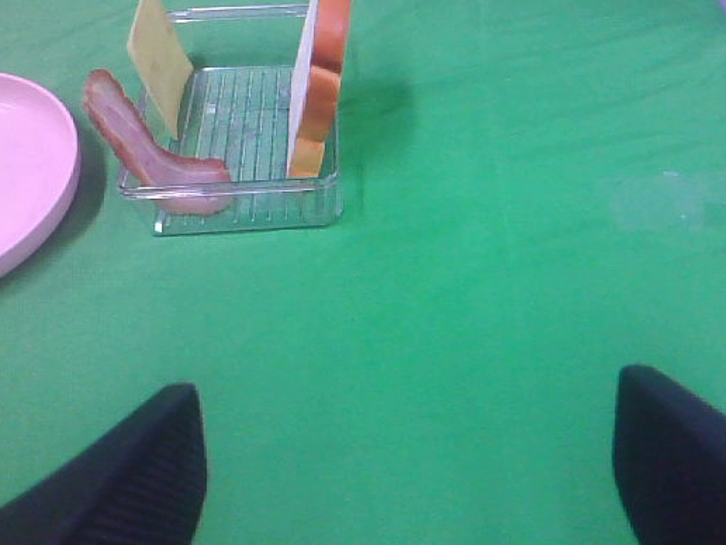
The surface at (334, 318) is less than 19 centimeters from camera, true?
No
The surface at (502, 362) is less than 60 centimeters from camera, true?
Yes
The surface at (268, 157) is less than 90 centimeters from camera, true?
Yes
The surface at (514, 255) is less than 100 centimeters from camera, true?
Yes
The surface at (351, 66) is less than 30 centimeters from camera, true?
No
The surface at (380, 165) is less than 27 centimeters from camera, true?
No
Measure the surface at (514, 255) to the surface at (268, 157), straight line.
~18.8 centimeters
Kindly provide the distance between the surface at (334, 318) and the surface at (380, 165).
~13.0 centimeters
